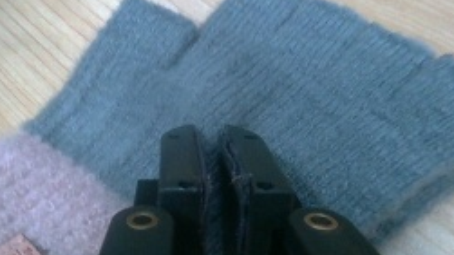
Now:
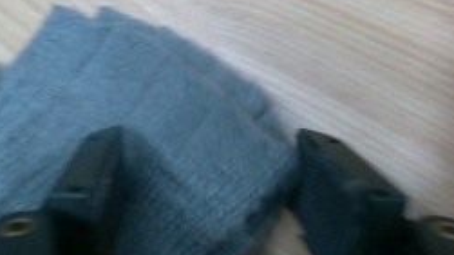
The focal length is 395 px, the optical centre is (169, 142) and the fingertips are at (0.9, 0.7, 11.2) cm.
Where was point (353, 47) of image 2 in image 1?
out of view
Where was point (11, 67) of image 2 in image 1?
[210, 20]
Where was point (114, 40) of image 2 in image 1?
[308, 8]
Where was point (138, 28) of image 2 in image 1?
[326, 0]
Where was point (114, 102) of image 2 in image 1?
[315, 57]
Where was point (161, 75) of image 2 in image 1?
[362, 37]
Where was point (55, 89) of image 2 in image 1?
[255, 41]
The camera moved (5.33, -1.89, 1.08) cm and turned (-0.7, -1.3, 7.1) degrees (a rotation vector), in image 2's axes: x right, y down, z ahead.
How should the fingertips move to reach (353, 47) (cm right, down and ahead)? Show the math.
In image 1: out of view, so can't triangulate
Depth ≈ 12.3 cm
Right of the camera = (x - centre x) * depth / focal length = (353 - 169) * 12.3 / 395 = 5.7 cm
Down from the camera = (y - centre y) * depth / focal length = (47 - 142) * 12.3 / 395 = -3.0 cm
From the fingertips = (right, down, depth) - fingertips = (5.7, -3.0, 12.3) - (0.9, 0.7, 11.2) = (4.8, -3.7, 1.1) cm
Would the fingertips close on that exact spot? no
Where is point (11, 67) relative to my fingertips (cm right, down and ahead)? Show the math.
In image 1: (210, 20)
Lens distortion: small
With the camera's turn undone = (210, 20) rotated by (0.7, 1.3, -7.1) degrees = (203, 10)
Parallax in x = 203 - 11 = 192 px
Pixels from centre = 203 - 169 = 34 px
Depth = (focal length * move right - pixels from centre * move ahead) / parallax = (395 * 5.33 - 34 * 1.08) / 192 = (2105.35 - 36.72) / 192 = 2068.63 / 192 = 10.8 cm
Right of the camera = (x - centre x) * depth / focal length = (11 - 169) * 10.8 / 395 = -4.3 cm
Down from the camera = (y - centre y) * depth / focal length = (67 - 142) * 10.8 / 395 = -2.1 cm
From the fingertips = (right, down, depth) - fingertips = (-4.3, -2.1, 10.8) - (0.9, 0.7, 11.2) = (-5.2, -2.8, -0.4) cm
Would the fingertips close on that exact spot? no
